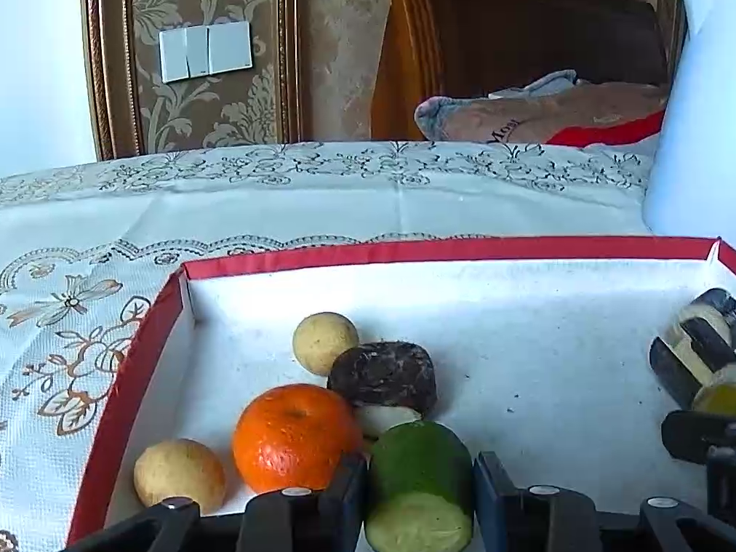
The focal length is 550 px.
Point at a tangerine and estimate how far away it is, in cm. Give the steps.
Location: (293, 434)
Opposite edges: (232, 441), (360, 433)
Apparent size = sqrt((360 - 232)**2 + (441 - 433)**2) = 128 px
Physical size ~ 4.2 cm
Distance from the camera = focal length * physical size / apparent size = 550 * 4.2 / 128 = 18.0 cm
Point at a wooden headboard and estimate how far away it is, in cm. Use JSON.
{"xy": [475, 20], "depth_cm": 115.9}
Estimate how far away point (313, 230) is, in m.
0.369
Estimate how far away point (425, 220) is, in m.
0.388
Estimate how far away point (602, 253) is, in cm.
29.2
